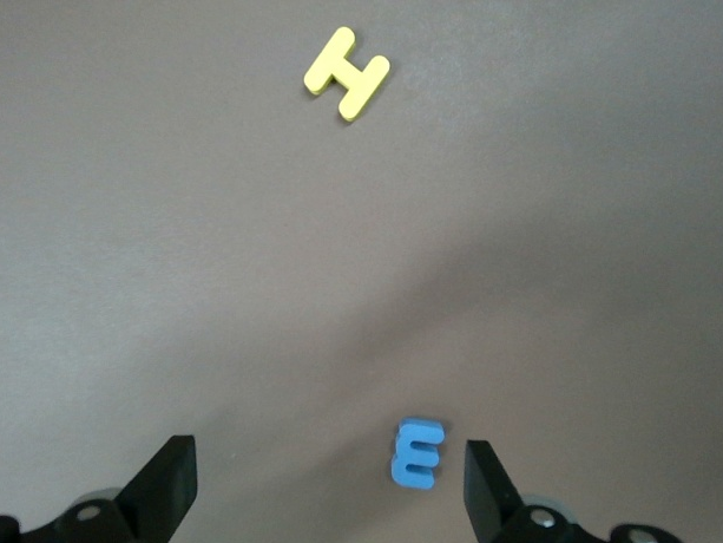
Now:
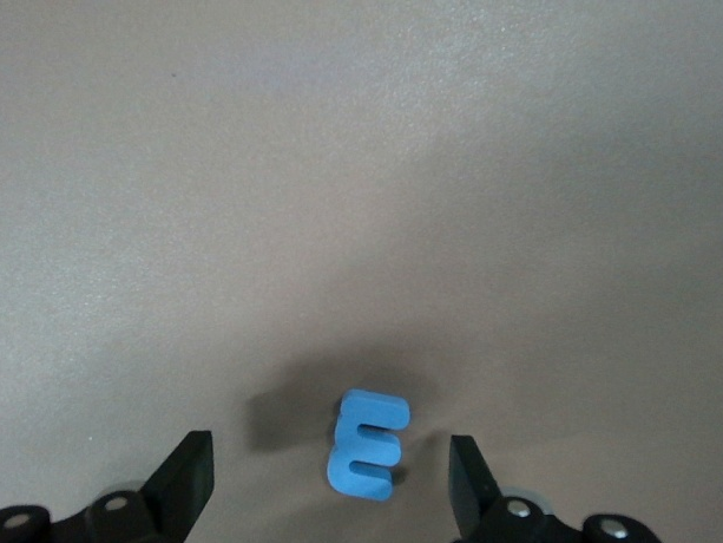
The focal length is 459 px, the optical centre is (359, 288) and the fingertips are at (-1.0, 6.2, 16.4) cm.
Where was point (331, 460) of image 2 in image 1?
[394, 464]
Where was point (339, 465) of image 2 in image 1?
[399, 467]
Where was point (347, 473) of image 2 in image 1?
[404, 472]
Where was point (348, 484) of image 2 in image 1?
[405, 479]
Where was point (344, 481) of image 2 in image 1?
[403, 477]
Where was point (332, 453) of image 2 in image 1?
[393, 460]
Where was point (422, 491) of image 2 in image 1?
[455, 482]
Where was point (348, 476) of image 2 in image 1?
[405, 474]
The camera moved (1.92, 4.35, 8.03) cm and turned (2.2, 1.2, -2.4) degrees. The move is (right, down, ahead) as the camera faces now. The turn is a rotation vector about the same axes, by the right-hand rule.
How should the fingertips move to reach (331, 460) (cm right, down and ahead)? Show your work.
Same point in image 1: (394, 464)
Lens distortion: small
With the camera's turn undone = (394, 464) rotated by (-2.2, -1.2, 2.4) degrees = (377, 485)
Disparity in x = 377 - 331 = 46 px
Pixels from centre = 377 - 359 = 18 px
Depth = (focal length * move right - pixels from centre * move ahead) / disparity = (459 * 1.92 - 18 * 8.03) / 46 = (881.28 - 144.54) / 46 = 736.74 / 46 = 16.0 cm
Right of the camera = (x - centre x) * depth / focal length = (331 - 359) * 16.0 / 459 = -1.0 cm
Down from the camera = (y - centre y) * depth / focal length = (460 - 288) * 16.0 / 459 = 6.0 cm
Offset = (right, down, depth) - fingertips = (-1.0, 6.0, 16.0) - (-1.0, 6.2, 16.4) = (0.0, -0.2, -0.4) cm
Is that point where the fingertips would close? yes
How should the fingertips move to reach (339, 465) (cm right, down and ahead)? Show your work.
Same point in image 1: (399, 467)
Lens distortion: small
With the camera's turn undone = (399, 467) rotated by (-2.2, -1.2, 2.4) degrees = (382, 489)
Disparity in x = 382 - 339 = 43 px
Pixels from centre = 382 - 359 = 23 px
Depth = (focal length * move right - pixels from centre * move ahead) / disparity = (459 * 1.92 - 23 * 8.03) / 43 = (881.28 - 184.69) / 43 = 696.59 / 43 = 16.2 cm
Right of the camera = (x - centre x) * depth / focal length = (339 - 359) * 16.2 / 459 = -0.7 cm
Down from the camera = (y - centre y) * depth / focal length = (465 - 288) * 16.2 / 459 = 6.2 cm
Offset = (right, down, depth) - fingertips = (-0.7, 6.2, 16.2) - (-1.0, 6.2, 16.4) = (0.3, 0.0, -0.2) cm
Is that point where the fingertips would close? yes
